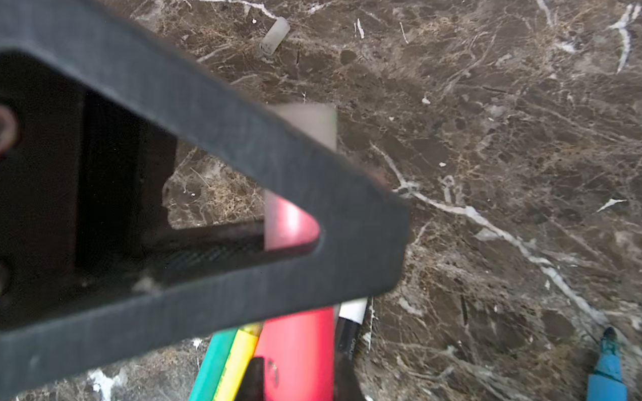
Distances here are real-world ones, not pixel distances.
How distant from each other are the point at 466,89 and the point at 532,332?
17.2cm

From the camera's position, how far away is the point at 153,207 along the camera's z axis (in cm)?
8.7

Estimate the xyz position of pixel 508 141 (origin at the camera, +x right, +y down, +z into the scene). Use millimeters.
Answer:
(136, -41, 258)

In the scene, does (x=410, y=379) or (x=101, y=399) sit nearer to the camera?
(x=410, y=379)

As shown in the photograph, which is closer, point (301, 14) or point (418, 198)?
point (418, 198)

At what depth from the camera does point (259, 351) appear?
0.709ft

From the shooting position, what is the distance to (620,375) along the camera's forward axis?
185 mm

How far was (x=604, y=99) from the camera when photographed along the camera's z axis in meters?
0.258

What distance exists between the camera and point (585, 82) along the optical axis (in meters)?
0.266

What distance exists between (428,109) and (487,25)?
0.321 ft

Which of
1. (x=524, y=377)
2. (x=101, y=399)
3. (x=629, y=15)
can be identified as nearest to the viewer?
(x=524, y=377)

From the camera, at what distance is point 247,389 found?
80mm

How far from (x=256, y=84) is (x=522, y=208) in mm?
240

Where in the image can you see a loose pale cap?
[274, 36]

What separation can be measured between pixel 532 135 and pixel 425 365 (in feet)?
0.558

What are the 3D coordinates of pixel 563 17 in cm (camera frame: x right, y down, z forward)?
(20.2, -14.4, 29.2)

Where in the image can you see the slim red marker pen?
[297,343]

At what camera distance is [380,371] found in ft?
0.698

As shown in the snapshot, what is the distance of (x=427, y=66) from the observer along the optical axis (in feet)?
0.971
